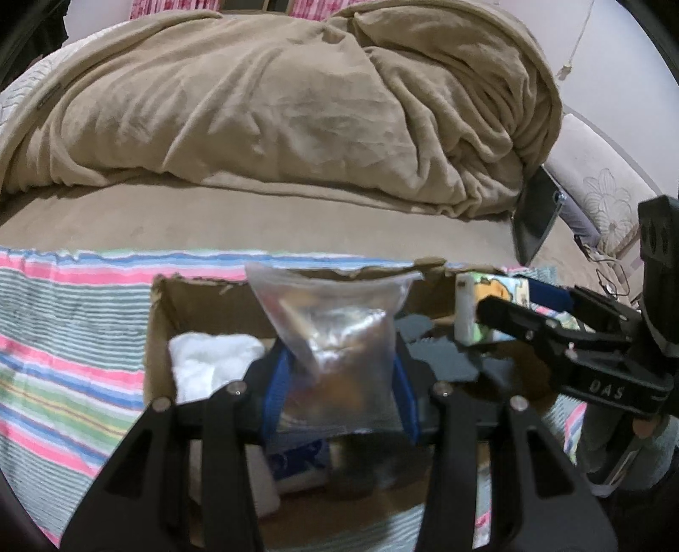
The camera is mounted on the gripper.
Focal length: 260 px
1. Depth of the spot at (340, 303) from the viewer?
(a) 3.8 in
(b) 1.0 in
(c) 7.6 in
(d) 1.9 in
(a)
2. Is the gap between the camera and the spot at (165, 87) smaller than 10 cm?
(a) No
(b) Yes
(a)
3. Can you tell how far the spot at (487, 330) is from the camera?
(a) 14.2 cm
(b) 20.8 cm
(a)
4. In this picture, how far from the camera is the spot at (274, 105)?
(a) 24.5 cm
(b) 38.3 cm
(a)
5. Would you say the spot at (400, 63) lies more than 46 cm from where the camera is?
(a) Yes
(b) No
(b)
